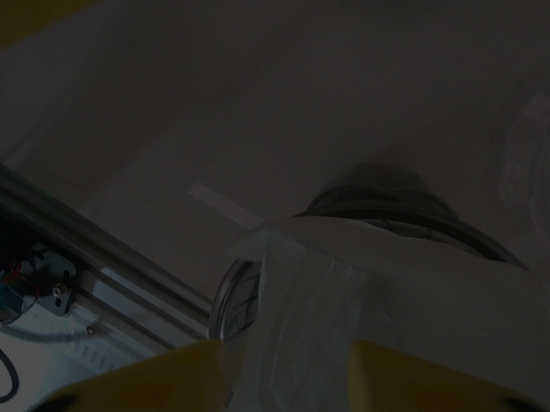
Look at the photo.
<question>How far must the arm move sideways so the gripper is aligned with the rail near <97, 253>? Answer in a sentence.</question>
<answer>It comes to 178mm left.</answer>
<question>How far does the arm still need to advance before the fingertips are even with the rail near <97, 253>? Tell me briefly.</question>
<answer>About 226mm, forward only.</answer>
